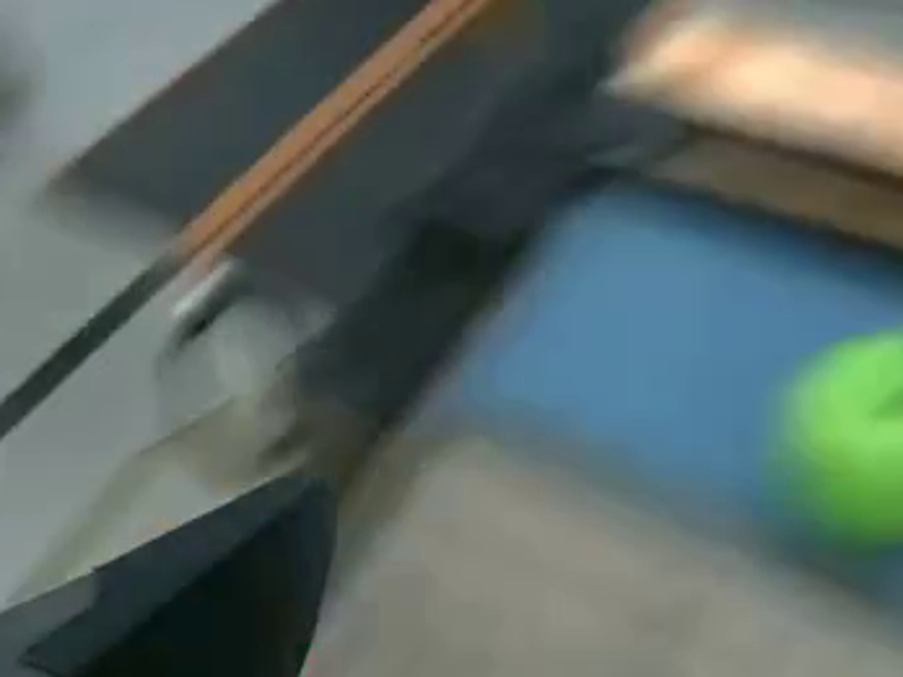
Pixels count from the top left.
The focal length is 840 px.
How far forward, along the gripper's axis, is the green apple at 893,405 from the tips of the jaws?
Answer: 0.18 m
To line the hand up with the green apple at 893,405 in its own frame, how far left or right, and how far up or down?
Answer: right: 0.11 m and down: 0.06 m
